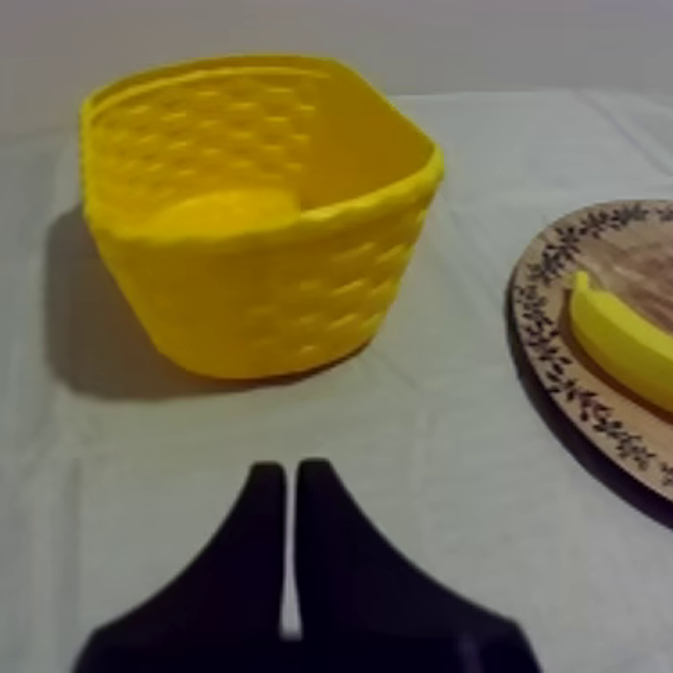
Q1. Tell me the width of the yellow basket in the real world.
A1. About 16.7cm.

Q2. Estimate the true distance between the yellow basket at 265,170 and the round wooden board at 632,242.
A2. About 29.3cm.

